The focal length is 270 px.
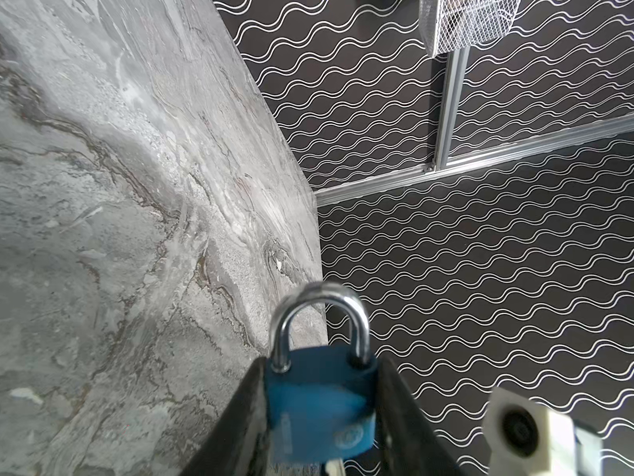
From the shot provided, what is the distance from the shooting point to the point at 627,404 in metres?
0.497

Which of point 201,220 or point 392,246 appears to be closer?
point 201,220

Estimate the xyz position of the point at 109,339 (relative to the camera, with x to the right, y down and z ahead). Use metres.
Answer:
(-0.128, 0.058, 0.173)

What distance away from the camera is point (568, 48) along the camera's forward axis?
0.521 m

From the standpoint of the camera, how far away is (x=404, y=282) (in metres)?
0.718

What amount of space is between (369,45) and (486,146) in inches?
18.81

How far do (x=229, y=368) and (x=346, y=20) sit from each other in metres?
0.539

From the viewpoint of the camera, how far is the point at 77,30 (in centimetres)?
18.0

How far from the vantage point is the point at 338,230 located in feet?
2.773

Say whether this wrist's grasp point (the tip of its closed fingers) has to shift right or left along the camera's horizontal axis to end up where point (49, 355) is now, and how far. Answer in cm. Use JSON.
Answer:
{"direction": "left", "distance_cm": 13.8}

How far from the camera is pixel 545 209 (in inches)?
26.48

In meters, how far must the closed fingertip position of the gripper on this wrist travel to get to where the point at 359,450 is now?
0.025

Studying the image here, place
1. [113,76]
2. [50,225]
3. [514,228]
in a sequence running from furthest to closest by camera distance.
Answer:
[514,228] → [113,76] → [50,225]

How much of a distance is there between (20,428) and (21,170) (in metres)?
0.115

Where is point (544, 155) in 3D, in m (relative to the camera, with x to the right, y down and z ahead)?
(0.655, -0.222, 0.730)

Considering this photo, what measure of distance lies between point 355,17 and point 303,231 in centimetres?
41.1

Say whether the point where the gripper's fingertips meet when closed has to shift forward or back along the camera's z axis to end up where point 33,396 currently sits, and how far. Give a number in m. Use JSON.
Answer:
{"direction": "forward", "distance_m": 0.039}

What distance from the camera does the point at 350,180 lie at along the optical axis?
2.751 ft

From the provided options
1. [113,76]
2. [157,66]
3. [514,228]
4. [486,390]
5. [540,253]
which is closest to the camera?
[113,76]

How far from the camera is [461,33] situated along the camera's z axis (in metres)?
0.366

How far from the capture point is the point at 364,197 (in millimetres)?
863

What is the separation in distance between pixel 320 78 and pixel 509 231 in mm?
596

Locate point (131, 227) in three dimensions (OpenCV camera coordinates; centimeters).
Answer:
(-13.5, -0.8, 19.9)

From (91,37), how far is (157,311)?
7.53 inches

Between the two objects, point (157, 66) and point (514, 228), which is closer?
point (157, 66)

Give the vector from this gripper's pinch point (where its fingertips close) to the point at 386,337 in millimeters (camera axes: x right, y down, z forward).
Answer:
(173, 187, 584)

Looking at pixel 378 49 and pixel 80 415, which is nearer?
pixel 80 415
